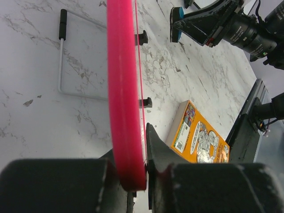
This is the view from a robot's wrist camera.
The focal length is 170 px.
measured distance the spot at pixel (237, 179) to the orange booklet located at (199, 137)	15 inches.
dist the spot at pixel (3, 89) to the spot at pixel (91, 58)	6 inches.
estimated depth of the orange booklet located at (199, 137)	16 inches.
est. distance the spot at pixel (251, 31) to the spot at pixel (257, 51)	2 inches.
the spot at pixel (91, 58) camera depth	12 inches.
